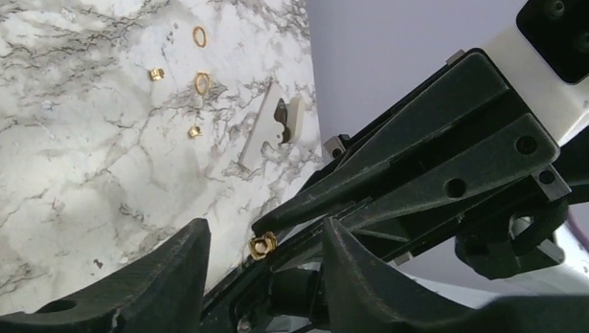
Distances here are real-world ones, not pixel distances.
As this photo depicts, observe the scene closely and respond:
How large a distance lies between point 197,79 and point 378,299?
15.31 inches

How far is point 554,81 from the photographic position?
183 mm

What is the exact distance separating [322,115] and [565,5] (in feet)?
2.026

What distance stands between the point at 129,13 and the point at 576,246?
415mm

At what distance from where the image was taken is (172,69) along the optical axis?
15.55 inches

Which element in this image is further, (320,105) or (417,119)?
(320,105)

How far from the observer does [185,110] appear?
412 millimetres

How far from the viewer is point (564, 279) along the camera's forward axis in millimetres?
330

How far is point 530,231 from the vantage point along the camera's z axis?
0.304 metres

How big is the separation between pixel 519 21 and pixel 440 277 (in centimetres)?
69.1

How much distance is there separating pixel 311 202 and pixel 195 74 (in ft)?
1.004

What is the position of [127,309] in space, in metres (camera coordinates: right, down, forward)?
(-0.029, 0.025, 0.070)

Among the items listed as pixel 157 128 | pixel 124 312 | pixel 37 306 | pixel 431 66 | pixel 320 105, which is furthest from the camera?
pixel 320 105

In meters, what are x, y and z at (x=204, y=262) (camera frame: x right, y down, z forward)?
(-0.029, 0.031, 0.132)

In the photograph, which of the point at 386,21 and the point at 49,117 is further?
the point at 386,21

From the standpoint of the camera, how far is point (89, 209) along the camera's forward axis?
30.4cm

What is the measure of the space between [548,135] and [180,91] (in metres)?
0.324

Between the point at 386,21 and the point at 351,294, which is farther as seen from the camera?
the point at 386,21

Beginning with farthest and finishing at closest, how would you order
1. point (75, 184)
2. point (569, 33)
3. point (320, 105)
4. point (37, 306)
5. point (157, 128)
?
point (320, 105)
point (157, 128)
point (75, 184)
point (37, 306)
point (569, 33)

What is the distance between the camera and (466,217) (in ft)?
0.672

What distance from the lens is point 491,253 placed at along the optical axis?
0.304m

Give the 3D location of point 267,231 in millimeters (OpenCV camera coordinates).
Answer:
(-11, 25, 162)

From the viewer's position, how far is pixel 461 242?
0.307 metres
